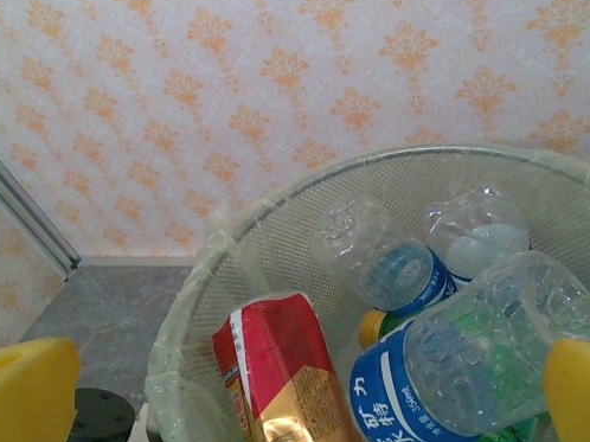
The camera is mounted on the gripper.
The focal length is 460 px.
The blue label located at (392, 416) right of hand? yes
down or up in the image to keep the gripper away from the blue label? up
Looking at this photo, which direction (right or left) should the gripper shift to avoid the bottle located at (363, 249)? left
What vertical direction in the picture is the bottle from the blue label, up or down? up
